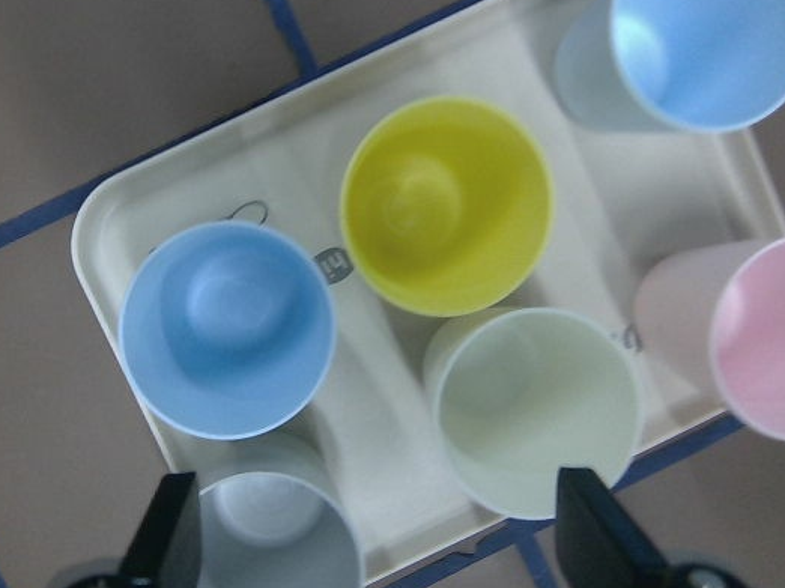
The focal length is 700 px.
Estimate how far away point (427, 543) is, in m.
0.333
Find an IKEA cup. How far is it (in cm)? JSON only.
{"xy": [445, 190], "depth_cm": 30.3}
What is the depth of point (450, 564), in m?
0.336
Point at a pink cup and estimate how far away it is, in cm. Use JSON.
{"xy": [716, 309], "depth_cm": 25.1}
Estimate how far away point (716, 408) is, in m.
0.330
